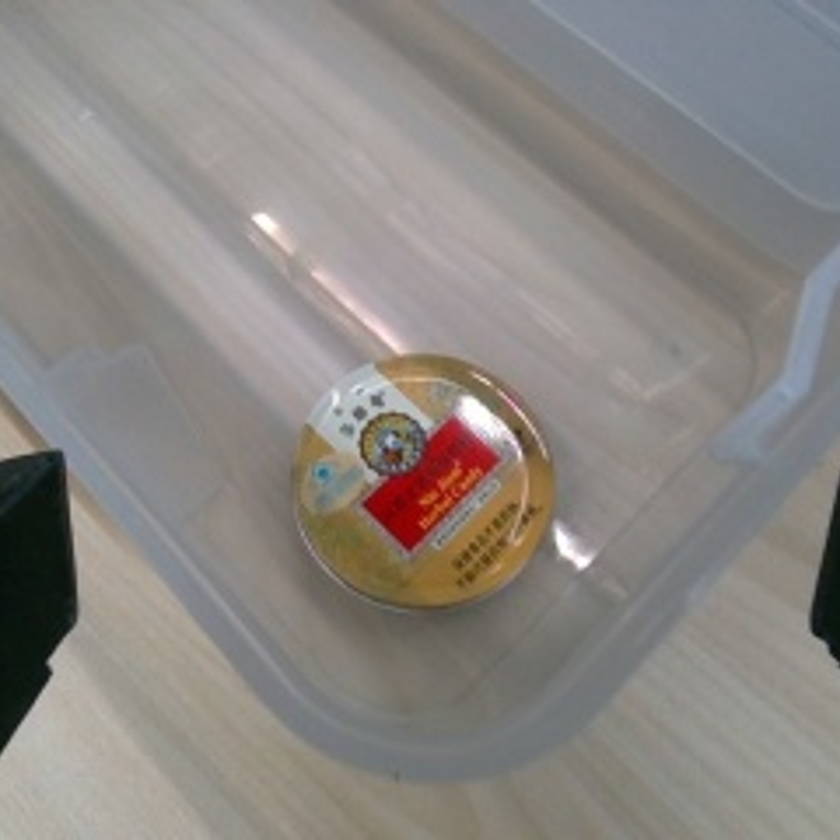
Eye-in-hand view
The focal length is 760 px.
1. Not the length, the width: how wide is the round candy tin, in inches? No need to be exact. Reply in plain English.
3 inches, roughly.
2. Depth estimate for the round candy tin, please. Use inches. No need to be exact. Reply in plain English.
Somewhere near 8 inches.
